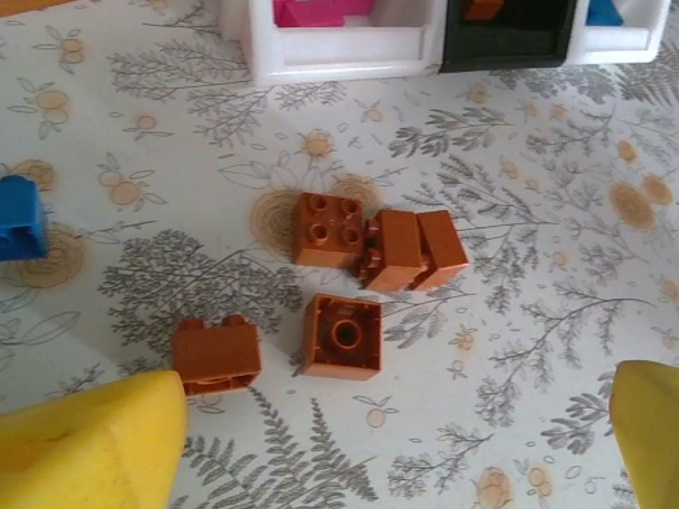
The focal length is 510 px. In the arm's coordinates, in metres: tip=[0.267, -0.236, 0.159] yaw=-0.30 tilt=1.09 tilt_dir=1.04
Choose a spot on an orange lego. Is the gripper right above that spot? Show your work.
Orange lego: at (341, 332)
Spot straight below the gripper: (257, 474)
Error right in the picture ≈ 0.026 m
Error up in the picture ≈ 0.055 m
Picture right, in the arm's axes = (cos(yaw), sin(yaw)) = (cos(-0.30), sin(-0.30)) = (0.955, -0.296)
Picture up, in the arm's axes = (-sin(yaw), cos(yaw)) = (0.296, 0.955)
Move = error right * picture right + error up * picture up = 0.026 * (0.955, -0.296) + 0.055 * (0.296, 0.955) = (0.041, 0.045) m
New position = tip + move = (0.267, -0.236) + (0.041, 0.045) = (0.308, -0.191) m
Distance to move = sqrt(0.041^2 + 0.045^2) = 0.061 m
Lined up (within 0.02 m)? 0.061 >= 0.02, so no
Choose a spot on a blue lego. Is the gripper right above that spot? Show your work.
Blue lego: at (5, 217)
Spot straight below the gripper: (257, 474)
Error right in the picture ≈ -0.107 m
Error up in the picture ≈ 0.077 m
Picture right, in the arm's axes = (cos(yaw), sin(yaw)) = (cos(-0.30), sin(-0.30)) = (0.955, -0.296)
Picture up, in the arm's axes = (-sin(yaw), cos(yaw)) = (0.296, 0.955)
Move = error right * picture right + error up * picture up = -0.107 * (0.955, -0.296) + 0.077 * (0.296, 0.955) = (-0.079, 0.105) m
New position = tip + move = (0.267, -0.236) + (-0.079, 0.105) = (0.188, -0.131) m
Distance to move = sqrt((-0.079)^2 + 0.105^2) = 0.131 m
Lined up (within 0.02 m)? 0.131 >= 0.02, so no
